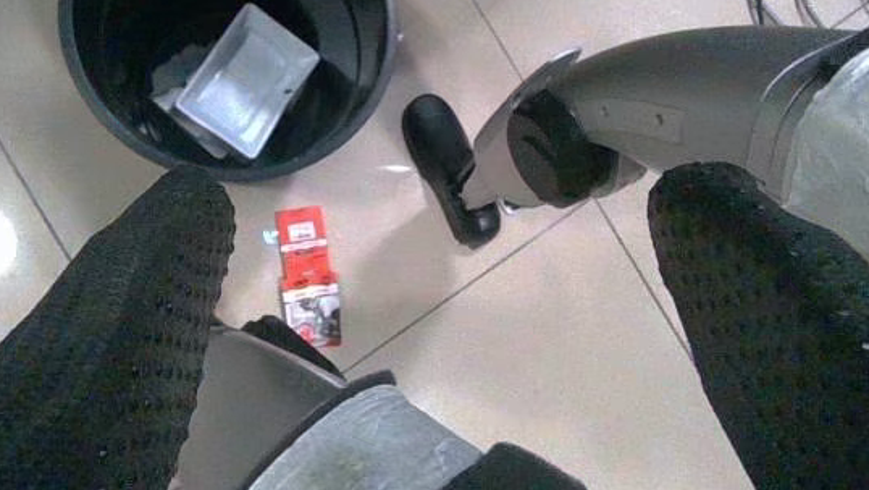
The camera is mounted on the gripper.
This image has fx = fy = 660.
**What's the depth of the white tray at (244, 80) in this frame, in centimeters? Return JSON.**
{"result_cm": 68.5}

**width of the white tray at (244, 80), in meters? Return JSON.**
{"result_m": 0.095}

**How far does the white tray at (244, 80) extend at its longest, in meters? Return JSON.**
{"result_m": 0.137}

